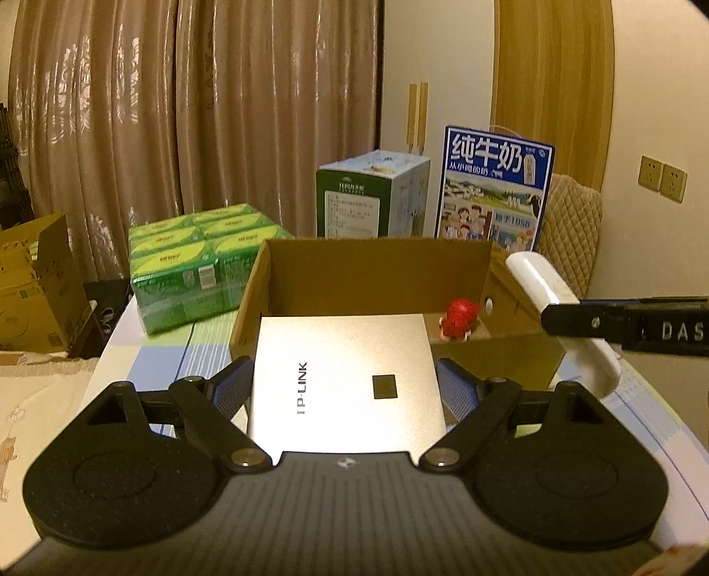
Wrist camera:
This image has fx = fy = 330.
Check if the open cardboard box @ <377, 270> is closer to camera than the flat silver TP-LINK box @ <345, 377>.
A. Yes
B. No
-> B. No
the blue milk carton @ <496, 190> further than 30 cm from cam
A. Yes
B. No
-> A. Yes
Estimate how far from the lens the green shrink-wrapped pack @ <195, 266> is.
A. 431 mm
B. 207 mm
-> A. 431 mm
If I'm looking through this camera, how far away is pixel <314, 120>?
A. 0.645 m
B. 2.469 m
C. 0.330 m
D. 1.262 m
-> D. 1.262 m
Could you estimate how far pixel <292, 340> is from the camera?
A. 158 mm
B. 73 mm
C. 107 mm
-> A. 158 mm
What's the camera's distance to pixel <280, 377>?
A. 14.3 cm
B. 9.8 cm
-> A. 14.3 cm
